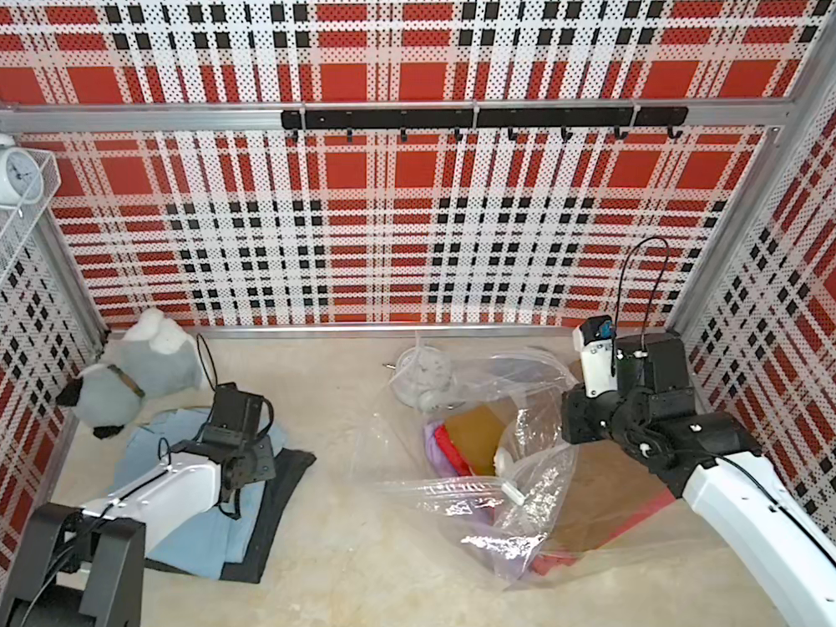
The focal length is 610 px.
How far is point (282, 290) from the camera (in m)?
1.232
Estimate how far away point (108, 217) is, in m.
1.075
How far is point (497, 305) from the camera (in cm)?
127.2
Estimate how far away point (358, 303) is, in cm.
125.6
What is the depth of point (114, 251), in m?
1.134
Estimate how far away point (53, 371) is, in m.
1.123
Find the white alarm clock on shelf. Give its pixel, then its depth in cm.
(2, 173), 81.1 cm
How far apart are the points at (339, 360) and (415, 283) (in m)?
0.236
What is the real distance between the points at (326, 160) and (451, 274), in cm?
34.7
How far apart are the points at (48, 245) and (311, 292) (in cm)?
47.9
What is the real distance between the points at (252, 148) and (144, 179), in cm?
19.5
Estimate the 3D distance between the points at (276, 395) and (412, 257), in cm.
36.9
